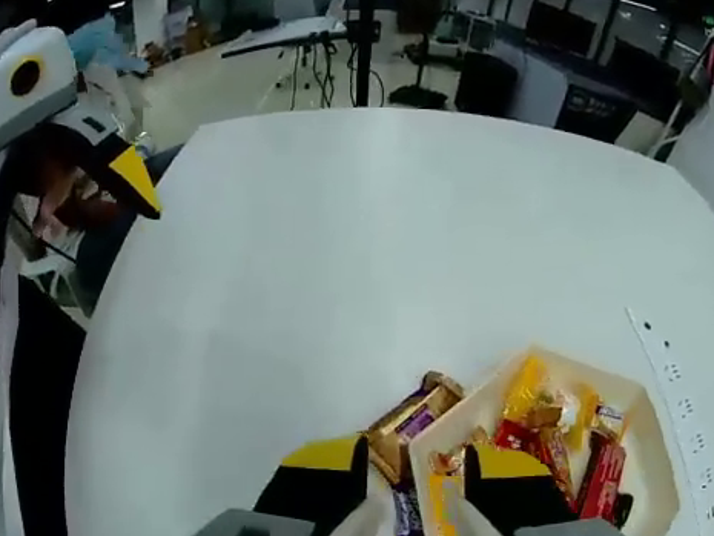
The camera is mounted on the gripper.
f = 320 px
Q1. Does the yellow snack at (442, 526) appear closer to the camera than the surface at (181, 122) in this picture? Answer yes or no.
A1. yes

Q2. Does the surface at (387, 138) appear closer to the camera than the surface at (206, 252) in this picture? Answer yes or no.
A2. no

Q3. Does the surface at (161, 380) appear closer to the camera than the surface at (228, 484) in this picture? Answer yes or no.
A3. no

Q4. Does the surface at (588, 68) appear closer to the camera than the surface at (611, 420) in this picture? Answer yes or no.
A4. no

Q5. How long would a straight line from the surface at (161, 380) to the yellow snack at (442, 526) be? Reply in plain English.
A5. I get 234 millimetres.

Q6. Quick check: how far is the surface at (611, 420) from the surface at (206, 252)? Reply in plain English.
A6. I'd say 401 millimetres.

